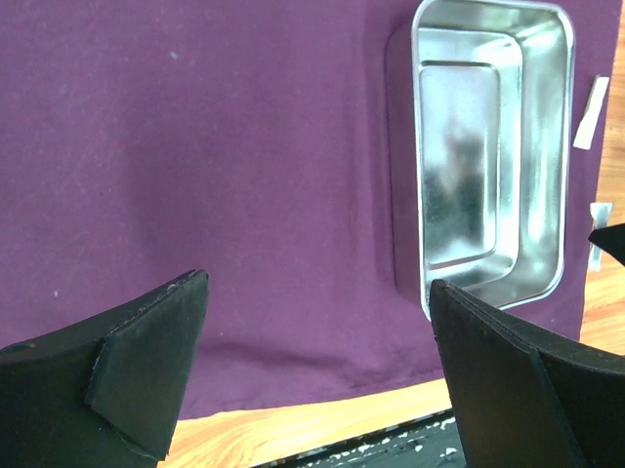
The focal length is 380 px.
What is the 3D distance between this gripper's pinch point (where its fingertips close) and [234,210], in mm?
130

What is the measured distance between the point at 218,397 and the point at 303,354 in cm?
6.8

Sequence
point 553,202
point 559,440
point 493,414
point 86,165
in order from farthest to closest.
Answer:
point 553,202 → point 86,165 → point 493,414 → point 559,440

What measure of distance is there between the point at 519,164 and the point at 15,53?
1.255ft

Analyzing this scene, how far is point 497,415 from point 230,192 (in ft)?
0.685

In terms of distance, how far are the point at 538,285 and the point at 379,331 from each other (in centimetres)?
15.4

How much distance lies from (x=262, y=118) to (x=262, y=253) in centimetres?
9.4

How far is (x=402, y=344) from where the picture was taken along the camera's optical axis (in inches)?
13.01

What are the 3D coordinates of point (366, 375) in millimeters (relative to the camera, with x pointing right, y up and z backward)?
(40, -114, -313)

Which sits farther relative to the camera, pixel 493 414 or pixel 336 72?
pixel 336 72

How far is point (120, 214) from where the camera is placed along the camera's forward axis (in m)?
0.233

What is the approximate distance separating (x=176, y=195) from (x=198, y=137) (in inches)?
1.57

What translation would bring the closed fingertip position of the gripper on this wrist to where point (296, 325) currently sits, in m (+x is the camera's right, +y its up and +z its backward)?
(-0.016, -0.048, -0.141)

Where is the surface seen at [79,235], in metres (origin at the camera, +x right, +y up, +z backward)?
(-0.143, 0.001, -0.226)

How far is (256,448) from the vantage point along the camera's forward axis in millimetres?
297

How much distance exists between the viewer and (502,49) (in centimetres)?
32.2

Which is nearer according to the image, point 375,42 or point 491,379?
point 491,379

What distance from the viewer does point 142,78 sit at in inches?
8.95

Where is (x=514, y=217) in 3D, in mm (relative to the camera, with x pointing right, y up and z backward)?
(188, 19, -365)

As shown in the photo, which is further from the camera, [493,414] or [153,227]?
[153,227]

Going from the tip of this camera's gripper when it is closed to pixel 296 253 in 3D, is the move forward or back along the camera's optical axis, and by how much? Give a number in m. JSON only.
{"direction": "forward", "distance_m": 0.133}

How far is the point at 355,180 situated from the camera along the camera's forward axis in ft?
0.962

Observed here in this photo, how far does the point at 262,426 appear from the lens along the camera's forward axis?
29.6 centimetres

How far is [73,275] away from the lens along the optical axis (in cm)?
22.7

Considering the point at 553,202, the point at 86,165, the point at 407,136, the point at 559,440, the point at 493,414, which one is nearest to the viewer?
the point at 559,440

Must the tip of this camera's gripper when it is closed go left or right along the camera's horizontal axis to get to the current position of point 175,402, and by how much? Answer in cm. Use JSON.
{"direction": "left", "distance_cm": 4.5}

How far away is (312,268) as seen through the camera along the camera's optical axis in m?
0.289
